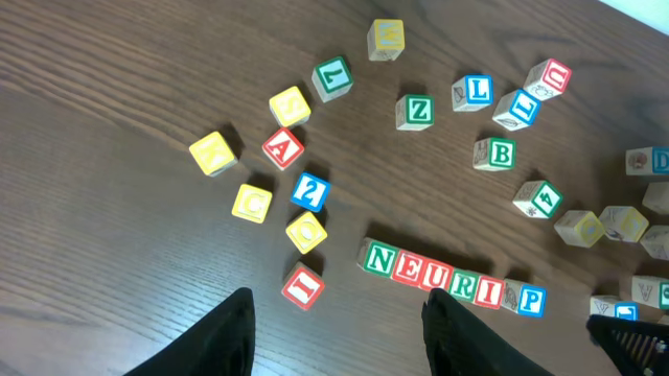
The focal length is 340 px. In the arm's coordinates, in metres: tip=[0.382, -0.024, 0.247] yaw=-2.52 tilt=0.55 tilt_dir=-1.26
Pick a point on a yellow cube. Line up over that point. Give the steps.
Yellow cube: pixel (305, 231)
Where the gripper would land: (290, 238)
Gap right in the image ≈ 0.013 m
Gap up in the image ≈ 0.006 m
Image right, in the arm's axes = (cos(yaw), sin(yaw)) = (cos(-2.52), sin(-2.52)) = (-0.813, -0.582)
Image up, in the arm's axes = (-sin(yaw), cos(yaw)) = (0.582, -0.813)
Move = gap right * image right + gap up * image up = 0.013 * (-0.813, -0.582) + 0.006 * (0.582, -0.813) = (-0.007, -0.012) m
New position = tip + move = (0.382, -0.024) + (-0.007, -0.012) = (0.375, -0.036) m
Distance to move = sqrt((-0.007)^2 + (-0.012)^2) = 0.014 m
Already lined up (within 0.02 m)? 0.014 < 0.02, so yes
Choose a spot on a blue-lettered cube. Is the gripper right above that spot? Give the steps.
Blue-lettered cube: pixel (518, 106)
Where the gripper would land: (290, 238)
Gap right in the image ≈ 0.236 m
Gap up in the image ≈ 0.140 m
Image right, in the arm's axes = (cos(yaw), sin(yaw)) = (cos(-2.52), sin(-2.52)) = (-0.813, -0.582)
Image up, in the arm's axes = (-sin(yaw), cos(yaw)) = (0.582, -0.813)
Move = gap right * image right + gap up * image up = 0.236 * (-0.813, -0.582) + 0.140 * (0.582, -0.813) = (-0.110, -0.251) m
New position = tip + move = (0.382, -0.024) + (-0.110, -0.251) = (0.272, -0.275) m
Distance to move = sqrt((-0.110)^2 + (-0.251)^2) = 0.274 m
Lined up (within 0.02 m)? 0.274 >= 0.02, so no
